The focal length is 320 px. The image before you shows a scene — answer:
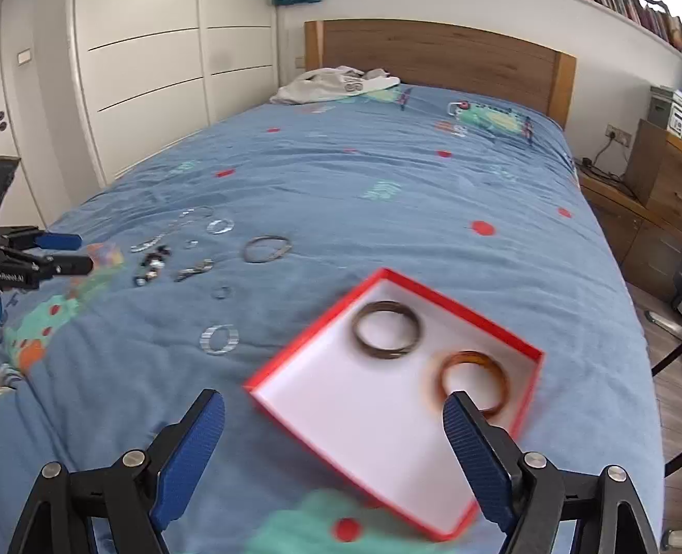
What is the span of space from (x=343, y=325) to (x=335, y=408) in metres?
0.095

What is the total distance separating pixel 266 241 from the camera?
46.1 centimetres

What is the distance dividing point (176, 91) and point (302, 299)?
4.949 feet

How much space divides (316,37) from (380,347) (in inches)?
79.47

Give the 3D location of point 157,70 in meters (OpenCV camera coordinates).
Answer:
(-0.838, -0.998, 1.083)

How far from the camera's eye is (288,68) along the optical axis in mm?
1855

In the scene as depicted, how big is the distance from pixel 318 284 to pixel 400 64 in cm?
168.1

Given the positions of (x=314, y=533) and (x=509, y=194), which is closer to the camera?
(x=314, y=533)

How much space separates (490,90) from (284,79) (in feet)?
4.476

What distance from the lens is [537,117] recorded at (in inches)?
43.77

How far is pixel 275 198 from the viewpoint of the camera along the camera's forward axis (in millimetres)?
556

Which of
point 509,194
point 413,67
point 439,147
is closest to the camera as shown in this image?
point 509,194

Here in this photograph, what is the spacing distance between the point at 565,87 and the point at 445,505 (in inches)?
73.05

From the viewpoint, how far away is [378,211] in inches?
20.84

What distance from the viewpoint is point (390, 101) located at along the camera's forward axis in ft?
4.171

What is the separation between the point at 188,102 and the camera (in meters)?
1.339

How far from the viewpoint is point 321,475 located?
218 millimetres

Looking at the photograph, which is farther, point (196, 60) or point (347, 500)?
point (196, 60)

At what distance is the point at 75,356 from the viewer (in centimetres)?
30.2

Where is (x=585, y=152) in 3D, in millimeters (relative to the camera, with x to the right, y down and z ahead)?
(1359, -735, 1300)

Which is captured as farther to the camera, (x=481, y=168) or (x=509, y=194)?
(x=481, y=168)

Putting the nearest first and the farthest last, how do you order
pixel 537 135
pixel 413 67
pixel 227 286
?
pixel 227 286 → pixel 537 135 → pixel 413 67

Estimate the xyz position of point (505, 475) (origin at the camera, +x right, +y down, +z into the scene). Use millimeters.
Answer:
(42, 49, 61)
